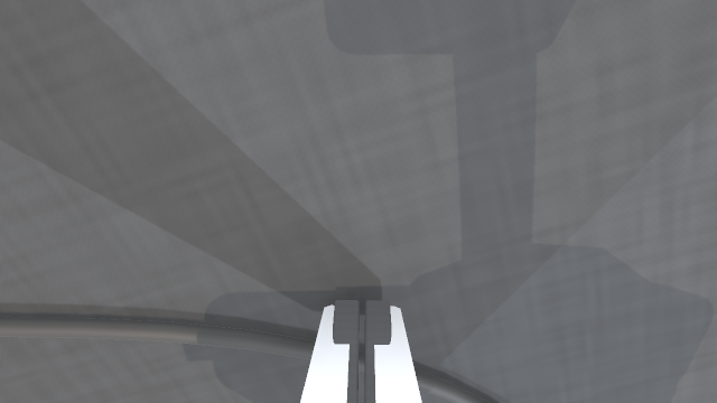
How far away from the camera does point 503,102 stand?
87 millimetres

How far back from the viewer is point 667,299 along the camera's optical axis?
11.3 cm

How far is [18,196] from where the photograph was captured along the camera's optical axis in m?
0.091

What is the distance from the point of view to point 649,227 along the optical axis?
4.02 inches

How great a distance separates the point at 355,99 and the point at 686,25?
0.219ft

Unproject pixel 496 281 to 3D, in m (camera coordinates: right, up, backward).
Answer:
(0.036, -0.021, -0.107)

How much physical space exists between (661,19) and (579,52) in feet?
0.053

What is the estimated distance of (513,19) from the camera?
80mm

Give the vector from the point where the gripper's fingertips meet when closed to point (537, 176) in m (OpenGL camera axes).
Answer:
(0.040, 0.035, 0.012)

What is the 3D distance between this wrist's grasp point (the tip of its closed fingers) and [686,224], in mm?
84

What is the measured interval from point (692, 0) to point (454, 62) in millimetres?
47

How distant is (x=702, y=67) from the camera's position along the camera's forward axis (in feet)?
0.280

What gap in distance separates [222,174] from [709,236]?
0.120 m

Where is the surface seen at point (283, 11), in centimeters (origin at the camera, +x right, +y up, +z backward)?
(-1.4, 3.6, -7.8)

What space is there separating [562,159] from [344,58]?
2.11 inches

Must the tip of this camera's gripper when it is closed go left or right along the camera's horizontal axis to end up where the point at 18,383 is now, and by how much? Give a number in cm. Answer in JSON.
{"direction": "left", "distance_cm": 9.6}

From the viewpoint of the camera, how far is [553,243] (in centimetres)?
10.3

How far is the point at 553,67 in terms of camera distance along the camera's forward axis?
0.276ft

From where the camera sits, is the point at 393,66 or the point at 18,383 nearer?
the point at 393,66

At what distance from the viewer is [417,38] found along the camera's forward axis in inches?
3.17

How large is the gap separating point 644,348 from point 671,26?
0.293 ft

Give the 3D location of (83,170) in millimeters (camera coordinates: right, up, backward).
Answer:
(-60, 7, -90)

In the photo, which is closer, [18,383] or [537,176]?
[537,176]
